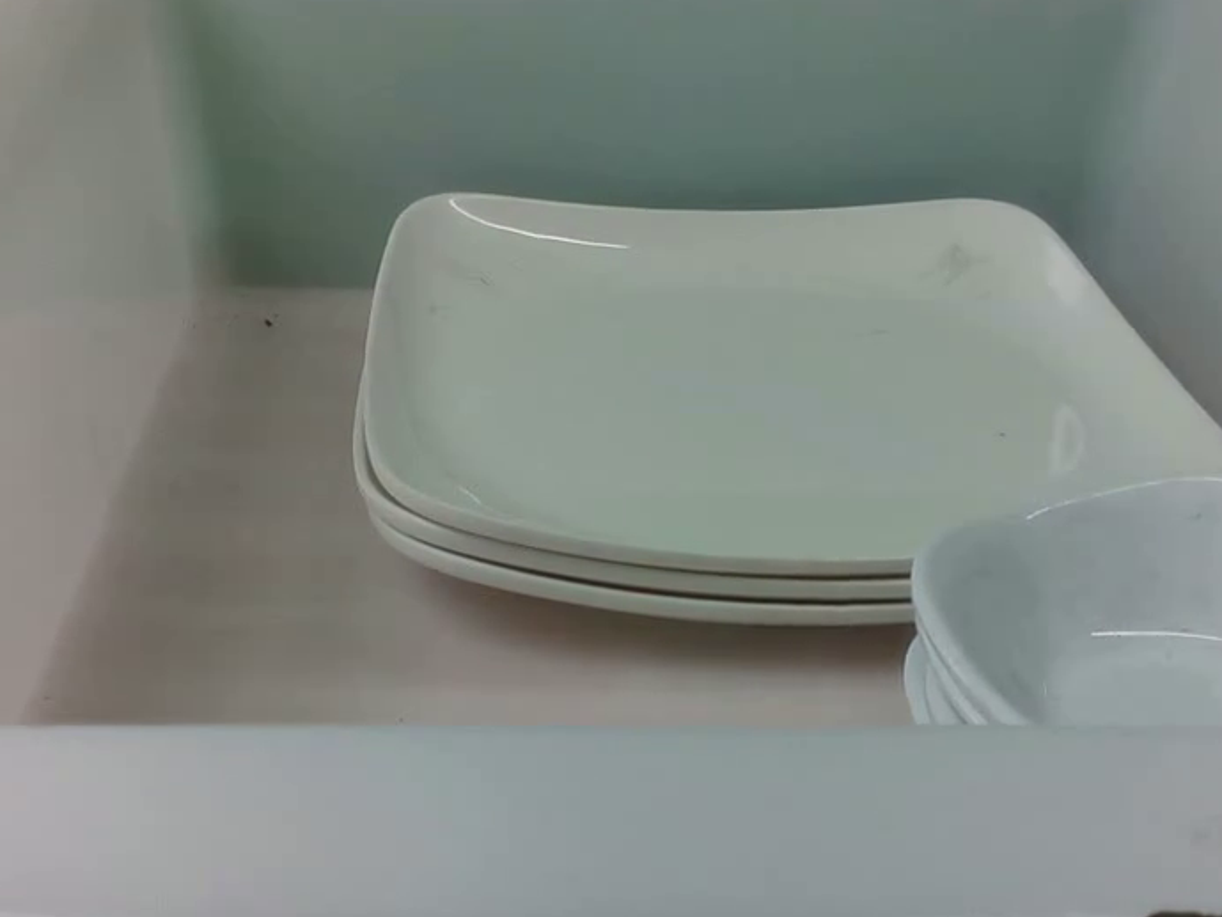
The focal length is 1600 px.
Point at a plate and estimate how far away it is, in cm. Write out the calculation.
Location: (694, 391)
Opposite edges: (362, 382), (1183, 391)
Span in pixels = sqrt((1183 - 362)**2 + (391 - 382)**2) = 821 px
Real span ~ 23.5 cm
Depth = focal length * real span / span in pixels = 1600 * 23.5 / 821 = 45.8 cm
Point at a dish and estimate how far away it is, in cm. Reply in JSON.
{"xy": [1190, 600], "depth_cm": 37.9}
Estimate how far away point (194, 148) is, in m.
0.546
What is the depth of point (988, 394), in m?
0.505
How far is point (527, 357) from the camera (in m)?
0.508
